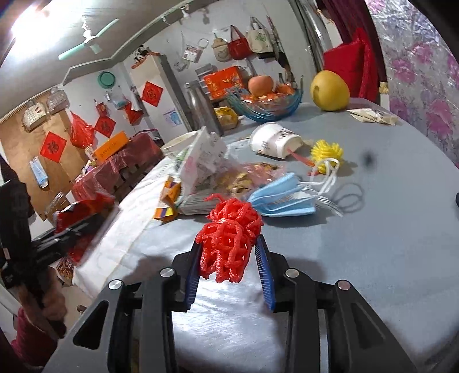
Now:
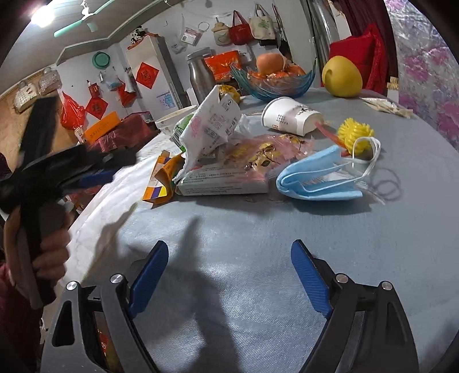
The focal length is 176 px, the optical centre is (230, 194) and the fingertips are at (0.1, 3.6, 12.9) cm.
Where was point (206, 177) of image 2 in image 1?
[200, 201]
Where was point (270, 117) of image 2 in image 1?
[256, 143]
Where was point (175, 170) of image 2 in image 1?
[178, 195]
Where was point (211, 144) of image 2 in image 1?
[203, 175]
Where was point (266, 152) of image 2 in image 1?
[241, 181]
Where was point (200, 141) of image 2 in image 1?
[194, 173]
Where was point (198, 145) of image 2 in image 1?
[193, 176]
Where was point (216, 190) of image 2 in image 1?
[207, 210]
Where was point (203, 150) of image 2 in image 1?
[197, 179]
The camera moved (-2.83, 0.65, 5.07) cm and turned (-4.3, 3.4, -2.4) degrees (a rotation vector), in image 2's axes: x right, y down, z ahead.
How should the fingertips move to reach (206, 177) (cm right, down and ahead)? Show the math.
Same point in image 1: (200, 201)
Lens distortion: small
Without the rotation = (200, 201) rotated by (4.3, -3.4, 2.4) degrees = (189, 186)
Parallax in x = 189 − 206 = -17 px
Pixels from centre = 189 − 230 = -41 px
Depth = (focal length × move right − pixels from centre × move ahead) / parallax = (176 × (-2.83) − (-41) × 5.07) / (-17) = (-498.08 − (-207.87)) / (-17) = -290.21 / (-17) = 17.1 cm
Right of the camera = (x − centre x) × depth / focal length = (206 − 230) × 17.1 / 176 = -2.3 cm
Down from the camera = (y − centre y) × depth / focal length = (177 − 194) × 17.1 / 176 = -1.7 cm
Offset = (right, down, depth) − fingertips = (-2.3, -1.7, 17.1) − (0.1, 3.6, 12.9) = (-2.4, -5.3, 4.2) cm
Is that point where the fingertips would close? no
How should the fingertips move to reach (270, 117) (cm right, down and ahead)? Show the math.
Same point in image 1: (256, 143)
Lens distortion: too large to triangulate
Depth by eye ≈ 25.3 cm
Right of the camera ≈ 6.2 cm
Down from the camera ≈ -12.1 cm
Offset = (right, down, depth) − fingertips = (6.2, -12.1, 25.3) − (0.1, 3.6, 12.9) = (6.1, -15.7, 12.4) cm
Is that point where the fingertips would close? no
